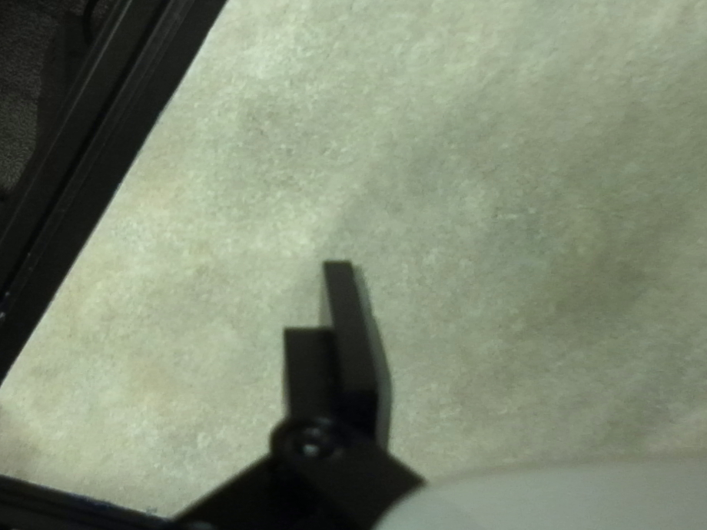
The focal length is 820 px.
please estimate depth for the black frame rail at (117, 130)
A rough figure will do. Tell me briefly. I'd say 200 mm.
Distance from camera to point (243, 358): does it exceed 100 mm? yes
How much distance separates the camera from point (217, 242)? A rough figure will do. Tell me briefly. 225 mm.
Say the depth of point (8, 46). A rough figure will do. Tell me briefly. It's 1017 mm away.
Tell me the distance from the viewpoint to point (12, 159). A rough figure will do. Tell me briefly. Close to 1108 mm.
What's the z-distance of point (405, 255) from the camera? A rough figure will do. Tell me briefly. I'd say 246 mm.
Of the two, point (339, 180) and point (622, 256), which is closest to the camera? Tell me briefly. Should be point (339, 180).
